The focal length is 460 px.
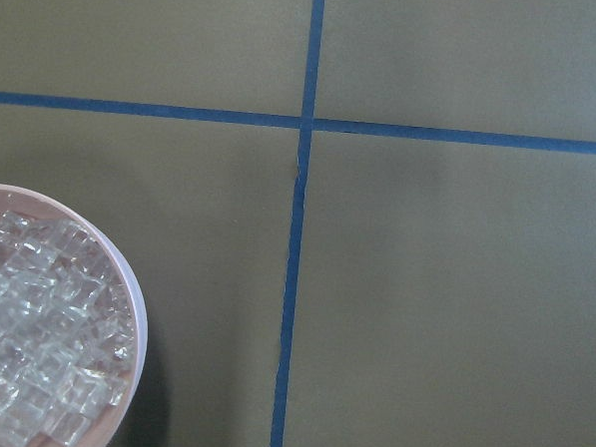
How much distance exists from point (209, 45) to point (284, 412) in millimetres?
313

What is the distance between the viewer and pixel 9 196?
30.2 cm

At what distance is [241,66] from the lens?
0.391 metres

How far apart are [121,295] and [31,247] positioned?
0.074 m

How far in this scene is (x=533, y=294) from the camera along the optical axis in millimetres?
378

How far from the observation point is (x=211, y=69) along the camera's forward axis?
0.391 meters

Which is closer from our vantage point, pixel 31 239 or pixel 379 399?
pixel 31 239

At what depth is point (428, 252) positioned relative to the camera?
38.1 centimetres

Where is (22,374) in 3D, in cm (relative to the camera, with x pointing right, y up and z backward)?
(-19.2, -10.6, -32.0)

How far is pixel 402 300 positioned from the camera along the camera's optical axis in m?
0.379

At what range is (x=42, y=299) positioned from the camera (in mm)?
327

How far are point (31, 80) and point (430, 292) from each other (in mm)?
382

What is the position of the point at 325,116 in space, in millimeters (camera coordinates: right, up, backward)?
(23, 90, -388)

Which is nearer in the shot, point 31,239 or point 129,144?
point 31,239

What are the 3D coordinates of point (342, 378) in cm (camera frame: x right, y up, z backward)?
(3.7, -12.7, -37.6)

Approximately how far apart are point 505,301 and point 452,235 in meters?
0.069

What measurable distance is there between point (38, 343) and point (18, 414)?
0.164 ft

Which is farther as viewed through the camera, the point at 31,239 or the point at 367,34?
the point at 367,34

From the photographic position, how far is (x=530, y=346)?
37.6cm

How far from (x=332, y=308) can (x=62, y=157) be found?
0.260m

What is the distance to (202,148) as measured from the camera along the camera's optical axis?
0.388 m
